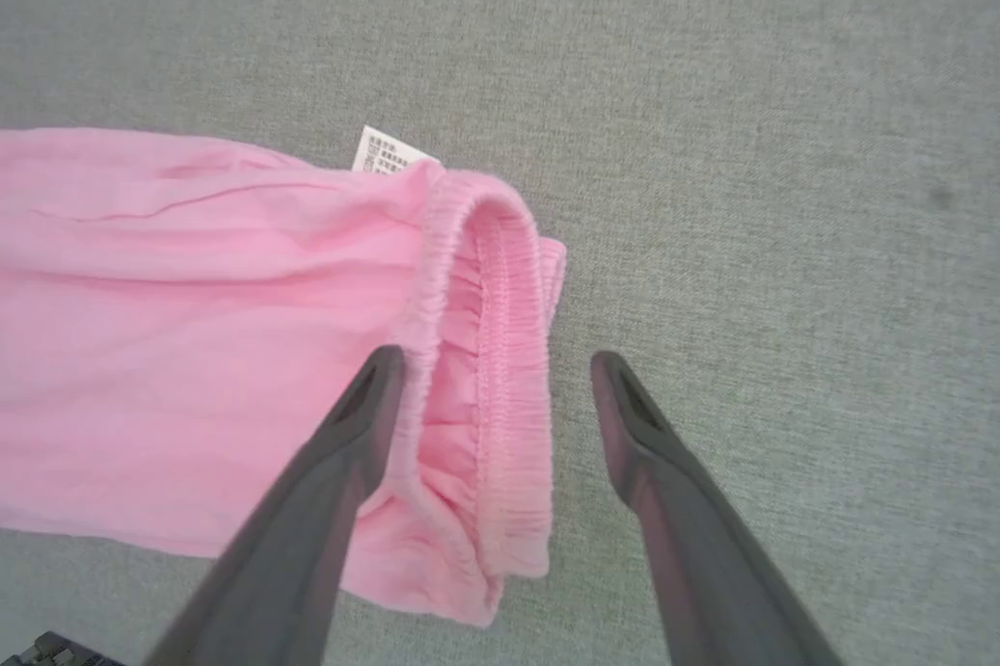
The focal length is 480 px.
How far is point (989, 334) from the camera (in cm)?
12.4
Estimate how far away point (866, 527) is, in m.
0.12
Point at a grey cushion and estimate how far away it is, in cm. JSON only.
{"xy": [793, 142], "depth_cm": 14.0}
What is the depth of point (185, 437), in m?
0.15
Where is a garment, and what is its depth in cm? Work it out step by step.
Location: (137, 288)
Edges: (184, 553), (227, 142)
Apparent span = √((227 − 184)² + (553 − 142)²) = 413 px
True span ≈ 14.0 cm
Depth = focal length × true span ÷ apparent span = 480 × 14.0 ÷ 413 = 16.3 cm
